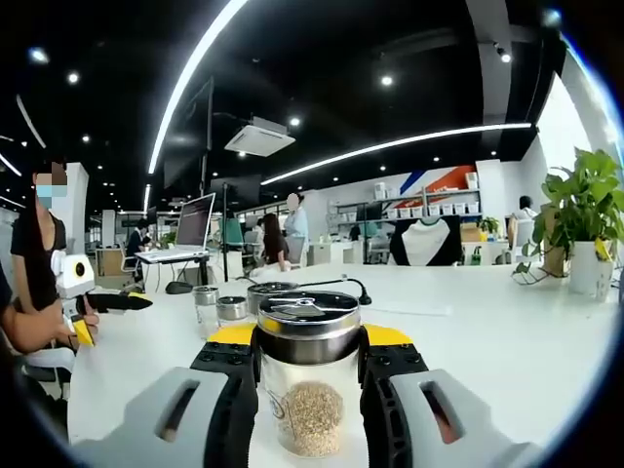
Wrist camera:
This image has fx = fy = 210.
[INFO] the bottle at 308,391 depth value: 7.9 cm.
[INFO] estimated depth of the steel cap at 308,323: 8.2 cm.
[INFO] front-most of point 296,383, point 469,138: Point 296,383.
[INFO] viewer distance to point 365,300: 45.0 cm.
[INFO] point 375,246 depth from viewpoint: 451.6 cm.
